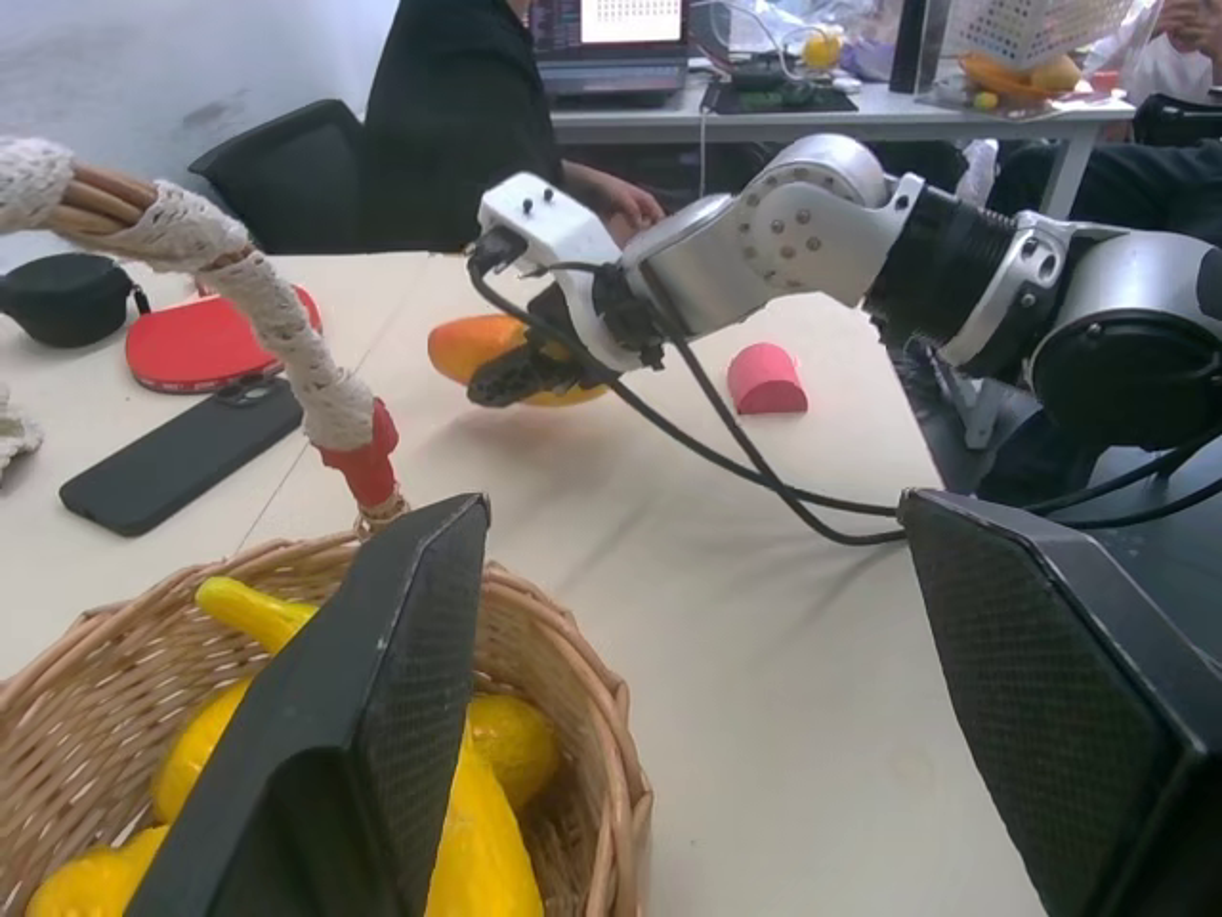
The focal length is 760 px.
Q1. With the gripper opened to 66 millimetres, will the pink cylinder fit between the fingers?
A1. Yep.

